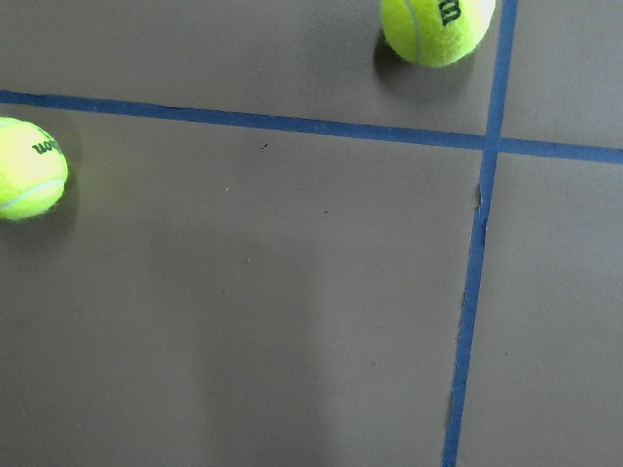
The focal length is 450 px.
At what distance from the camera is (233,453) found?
13.41 inches

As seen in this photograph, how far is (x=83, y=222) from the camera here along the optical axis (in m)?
0.340

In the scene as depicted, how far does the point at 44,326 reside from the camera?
346mm

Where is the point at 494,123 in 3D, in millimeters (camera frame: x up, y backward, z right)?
(76, -314, 127)

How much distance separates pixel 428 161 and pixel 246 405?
224mm

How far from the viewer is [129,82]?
0.331 meters

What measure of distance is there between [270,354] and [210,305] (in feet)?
0.189

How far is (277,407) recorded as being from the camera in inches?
13.24

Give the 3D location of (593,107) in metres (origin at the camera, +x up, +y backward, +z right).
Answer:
(0.086, -0.309, 0.193)

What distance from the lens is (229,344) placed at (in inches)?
13.24

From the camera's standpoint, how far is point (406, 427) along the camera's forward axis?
33.0cm

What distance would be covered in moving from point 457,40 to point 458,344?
0.204 meters

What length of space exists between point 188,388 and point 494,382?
226 mm

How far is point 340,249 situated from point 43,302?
23.1 cm

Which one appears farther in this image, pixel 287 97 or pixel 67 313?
pixel 67 313

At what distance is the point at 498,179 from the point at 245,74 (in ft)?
0.639

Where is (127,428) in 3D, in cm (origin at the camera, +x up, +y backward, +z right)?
(-15.1, -34.6, -14.3)

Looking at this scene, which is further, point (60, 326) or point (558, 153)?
point (60, 326)

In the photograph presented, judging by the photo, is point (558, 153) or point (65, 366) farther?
point (65, 366)

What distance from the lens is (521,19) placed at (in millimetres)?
309

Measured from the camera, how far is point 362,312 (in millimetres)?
328
